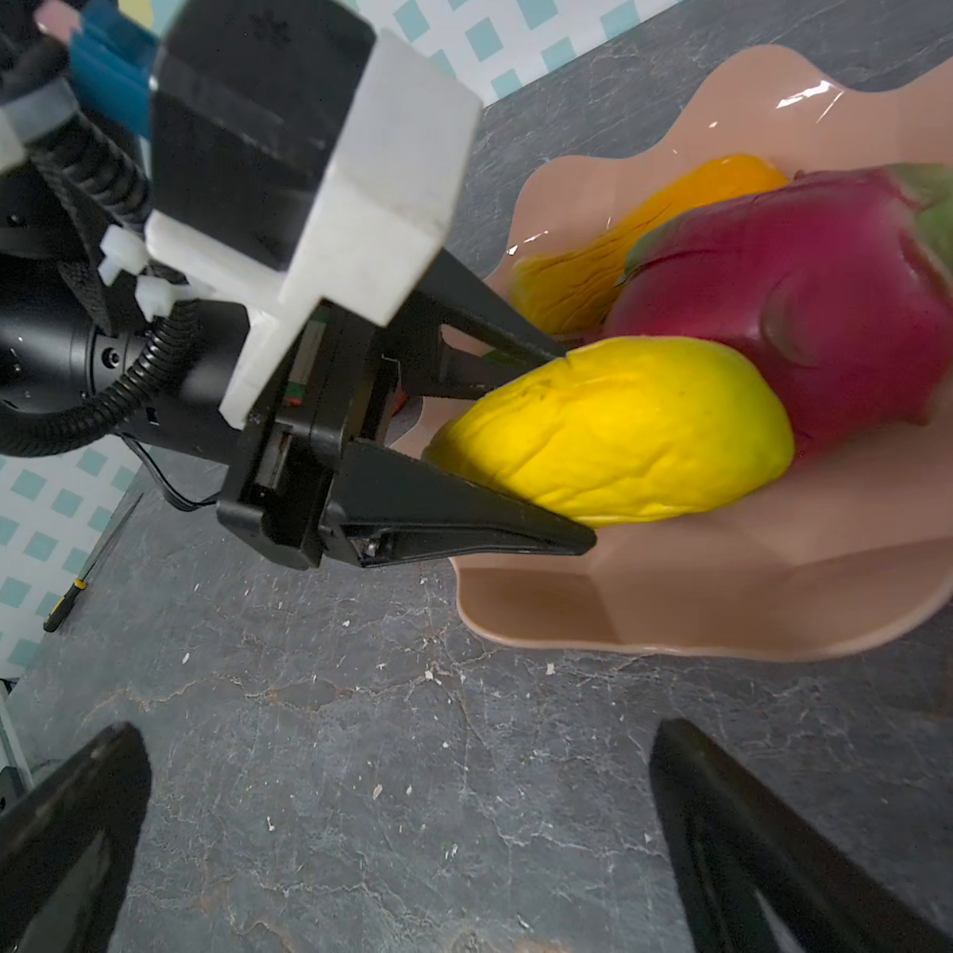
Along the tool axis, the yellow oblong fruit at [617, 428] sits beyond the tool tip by 0.062 m.
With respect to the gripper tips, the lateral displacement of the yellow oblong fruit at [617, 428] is 0.057 m to the right.
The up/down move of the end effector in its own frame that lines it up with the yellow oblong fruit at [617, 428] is 0.032 m up.
